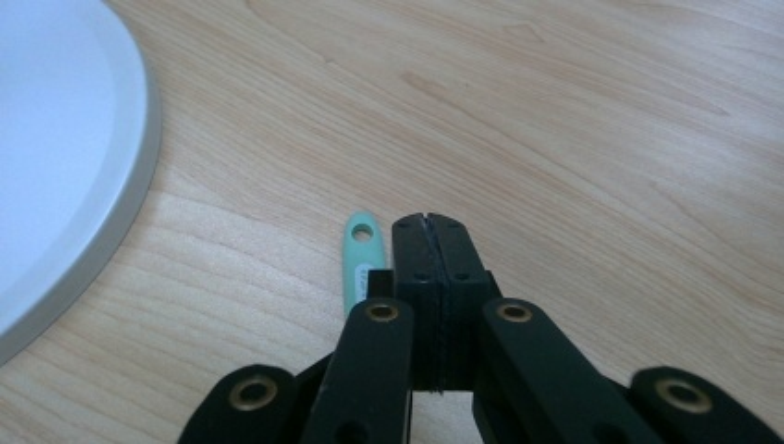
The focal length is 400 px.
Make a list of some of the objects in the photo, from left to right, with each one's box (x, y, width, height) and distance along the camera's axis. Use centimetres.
- white round plate: [0, 0, 161, 364]; 15.5 cm
- teal plastic handle utensil: [342, 211, 44, 105]; 14.3 cm

